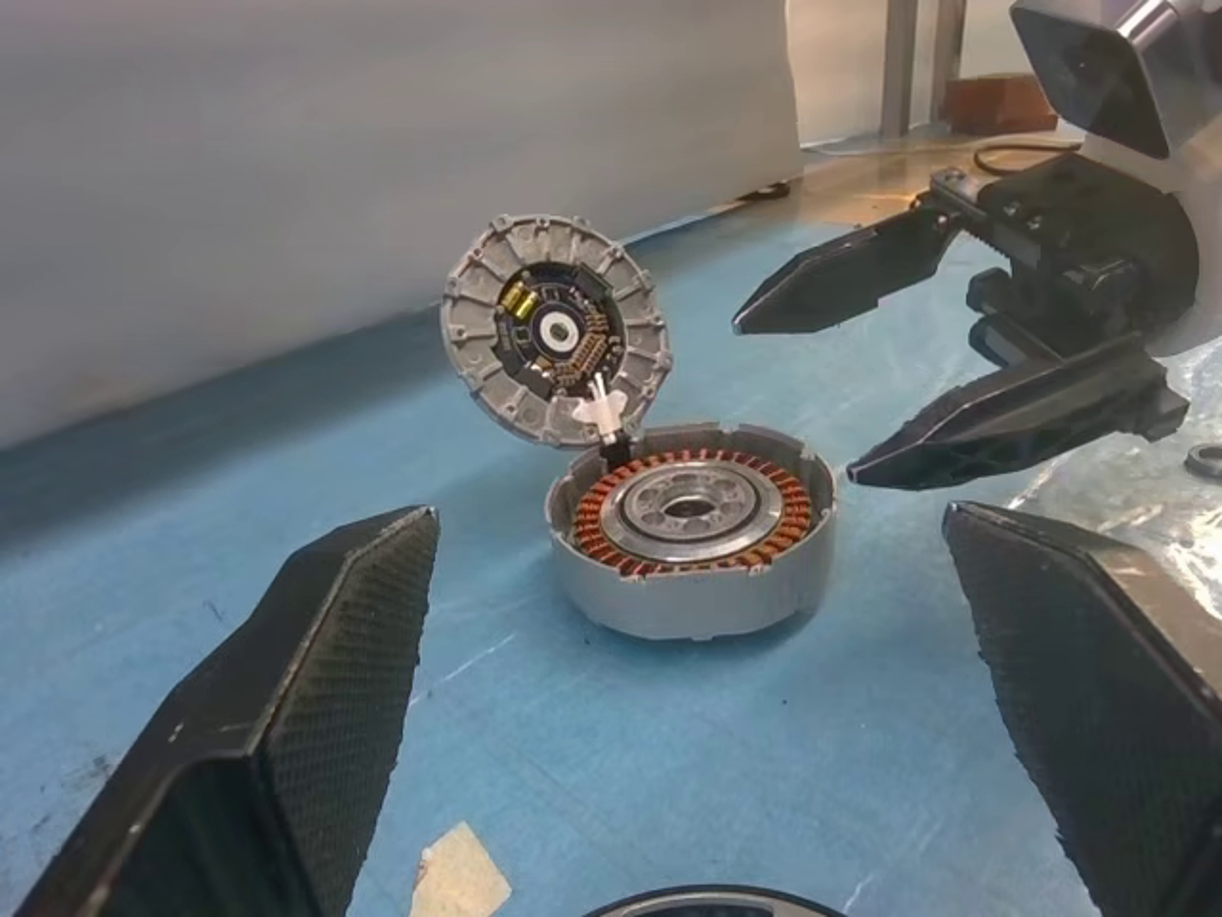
the lid width, estimated (cm) ... 8.6
the lid distance from viewpoint (cm) ... 27.6
